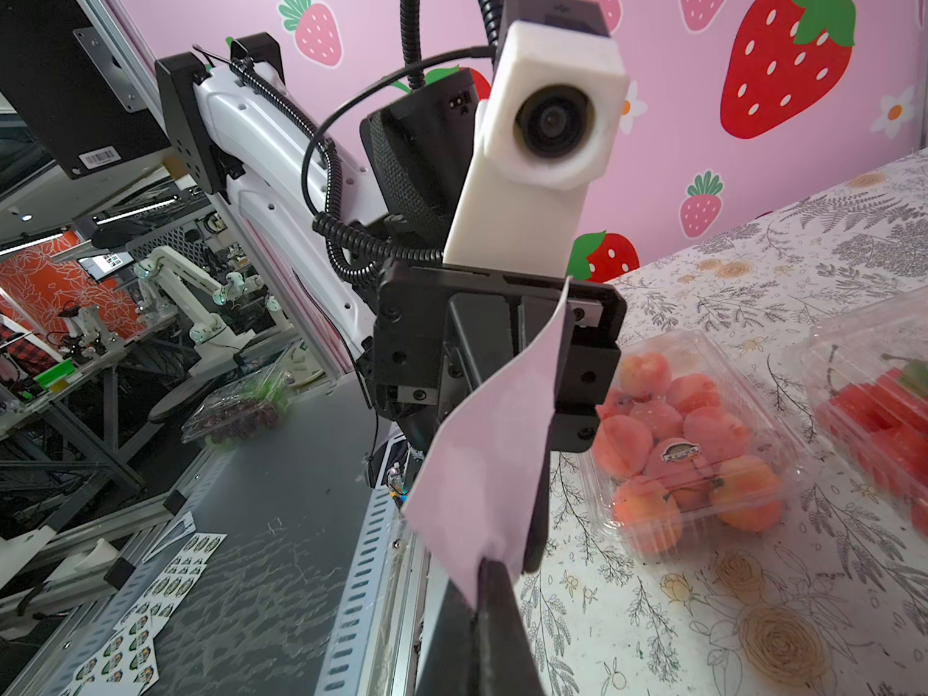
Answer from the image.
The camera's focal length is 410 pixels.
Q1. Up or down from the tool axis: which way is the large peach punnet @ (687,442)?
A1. Down.

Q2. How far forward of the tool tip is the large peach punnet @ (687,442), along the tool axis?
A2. About 17.9 cm.

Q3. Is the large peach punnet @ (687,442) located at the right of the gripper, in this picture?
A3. yes

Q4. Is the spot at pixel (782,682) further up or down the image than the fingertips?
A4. Down.

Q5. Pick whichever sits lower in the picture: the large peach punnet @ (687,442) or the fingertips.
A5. The fingertips.

